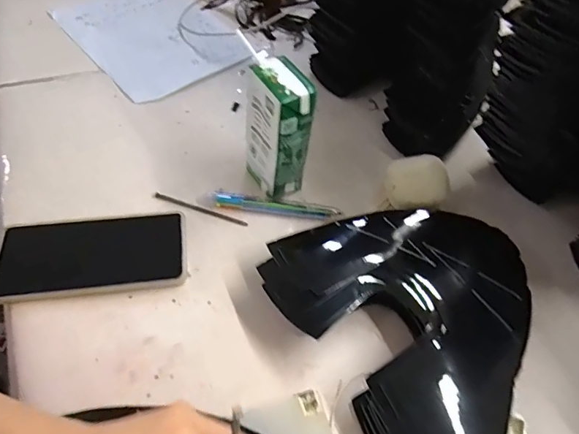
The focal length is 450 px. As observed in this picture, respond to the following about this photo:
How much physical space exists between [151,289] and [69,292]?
67 mm

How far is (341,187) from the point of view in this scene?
1.625ft

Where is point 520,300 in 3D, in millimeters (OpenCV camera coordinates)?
(189, 68, 375)

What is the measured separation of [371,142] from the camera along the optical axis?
528 mm

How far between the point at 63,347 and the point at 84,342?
0.59 inches

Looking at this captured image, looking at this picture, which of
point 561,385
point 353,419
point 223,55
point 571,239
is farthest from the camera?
point 223,55

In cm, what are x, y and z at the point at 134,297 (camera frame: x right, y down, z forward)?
(-13.4, 6.9, 38.1)

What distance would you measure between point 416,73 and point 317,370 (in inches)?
13.30

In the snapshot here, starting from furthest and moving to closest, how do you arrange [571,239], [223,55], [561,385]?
[223,55], [571,239], [561,385]

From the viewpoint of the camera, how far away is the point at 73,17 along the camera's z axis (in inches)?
23.49

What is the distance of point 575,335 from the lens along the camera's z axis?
39.4 centimetres

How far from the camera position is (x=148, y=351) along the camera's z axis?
356 millimetres

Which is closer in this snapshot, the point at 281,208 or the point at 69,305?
the point at 69,305

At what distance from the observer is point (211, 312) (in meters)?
0.381

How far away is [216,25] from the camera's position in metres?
0.634

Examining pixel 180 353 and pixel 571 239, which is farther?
pixel 571 239

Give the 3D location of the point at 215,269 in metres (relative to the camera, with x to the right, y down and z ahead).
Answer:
(-0.068, 0.048, 0.403)

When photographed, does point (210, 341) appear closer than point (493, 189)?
Yes

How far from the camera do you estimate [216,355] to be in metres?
0.361

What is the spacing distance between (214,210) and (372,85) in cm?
25.7

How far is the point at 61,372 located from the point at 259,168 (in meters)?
0.243

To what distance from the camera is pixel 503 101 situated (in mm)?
396

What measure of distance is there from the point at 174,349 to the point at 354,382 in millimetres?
146
